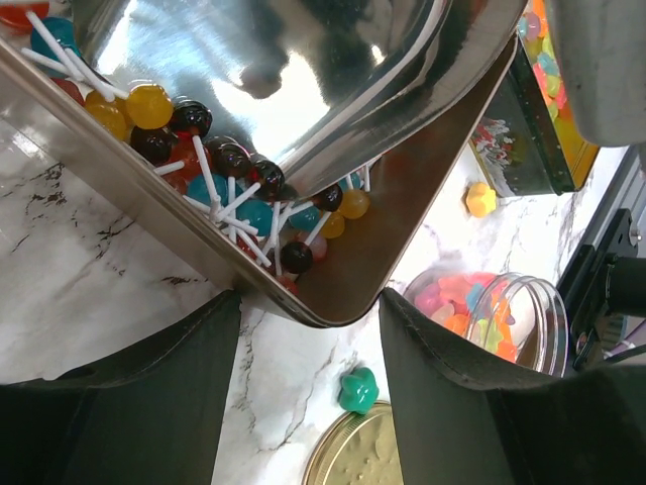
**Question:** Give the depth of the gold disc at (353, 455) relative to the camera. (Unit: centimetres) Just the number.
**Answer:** 20.4

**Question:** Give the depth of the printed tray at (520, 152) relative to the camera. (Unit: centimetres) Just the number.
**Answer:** 25.4

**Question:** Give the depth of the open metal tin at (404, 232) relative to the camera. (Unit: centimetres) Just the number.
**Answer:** 14.7

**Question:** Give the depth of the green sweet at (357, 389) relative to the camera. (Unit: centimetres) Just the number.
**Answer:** 20.5

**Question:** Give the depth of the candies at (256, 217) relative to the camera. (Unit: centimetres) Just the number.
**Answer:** 15.5

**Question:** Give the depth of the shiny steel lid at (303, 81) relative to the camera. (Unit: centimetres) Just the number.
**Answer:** 16.9

